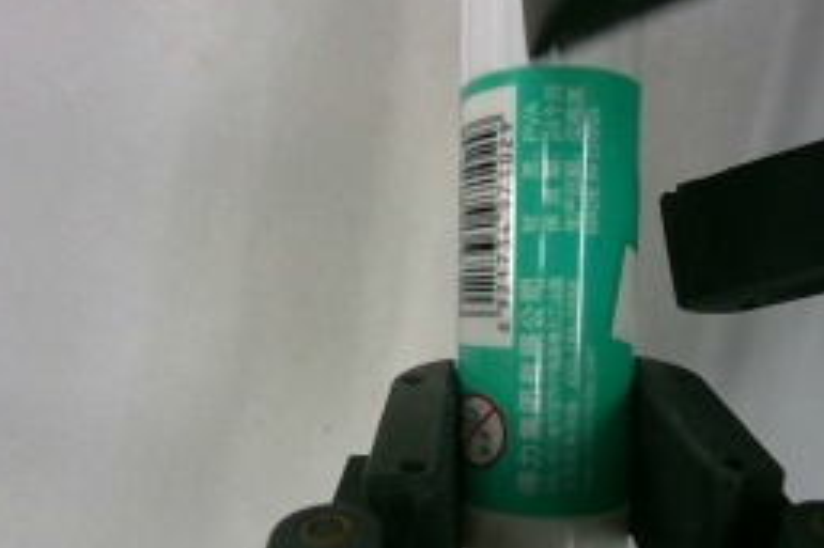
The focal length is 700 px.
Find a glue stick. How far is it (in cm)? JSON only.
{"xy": [546, 116], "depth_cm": 7.5}
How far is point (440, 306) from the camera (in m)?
0.174
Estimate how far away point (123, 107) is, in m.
0.161
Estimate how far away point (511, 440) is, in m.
0.080
